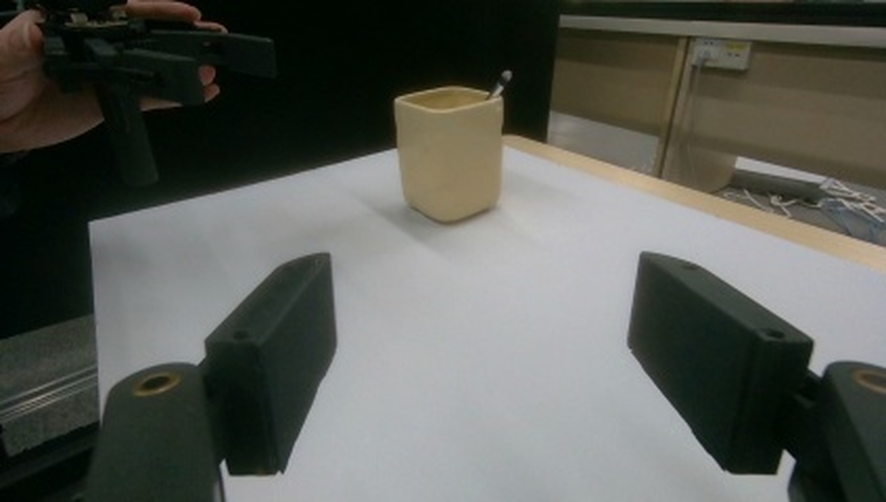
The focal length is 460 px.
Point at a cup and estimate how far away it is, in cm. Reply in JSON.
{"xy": [450, 153], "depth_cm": 40.5}
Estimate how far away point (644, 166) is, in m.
2.372
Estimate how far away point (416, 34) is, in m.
1.104
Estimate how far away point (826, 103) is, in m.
1.300
